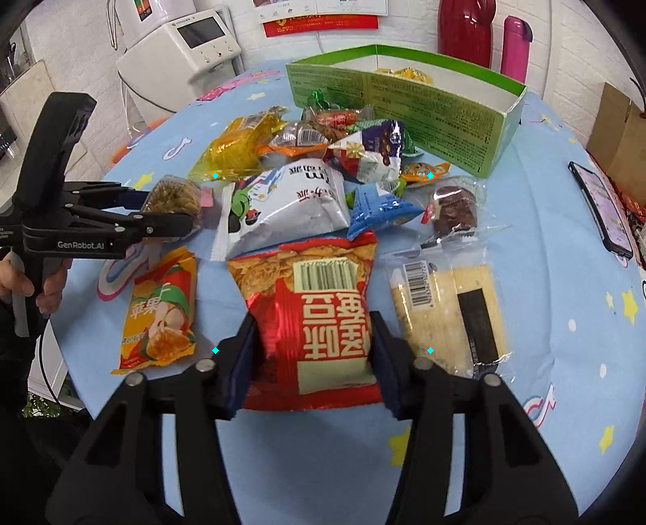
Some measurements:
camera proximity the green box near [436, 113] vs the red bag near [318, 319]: the red bag
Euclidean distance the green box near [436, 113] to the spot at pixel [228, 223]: 19.6 centimetres
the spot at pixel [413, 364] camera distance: 7.3 centimetres
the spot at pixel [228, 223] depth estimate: 16.5 centimetres
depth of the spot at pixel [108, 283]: 18.7 centimetres
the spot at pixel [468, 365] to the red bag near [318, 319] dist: 7.8 centimetres
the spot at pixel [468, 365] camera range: 9.4 centimetres
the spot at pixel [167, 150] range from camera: 32.9 centimetres
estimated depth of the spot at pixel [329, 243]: 13.3 centimetres
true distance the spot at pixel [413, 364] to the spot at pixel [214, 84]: 91.0 centimetres
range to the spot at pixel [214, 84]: 64.5 centimetres
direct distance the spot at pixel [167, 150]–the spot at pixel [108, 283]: 24.6 centimetres
